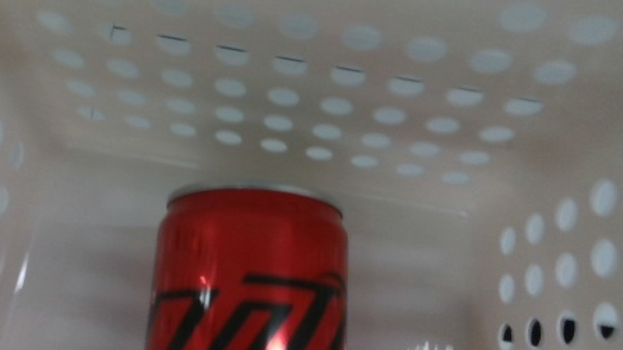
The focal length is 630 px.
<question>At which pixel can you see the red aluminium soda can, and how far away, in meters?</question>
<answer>(247, 320), 0.155 meters</answer>
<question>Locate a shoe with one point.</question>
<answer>I can't see the shoe here.</answer>
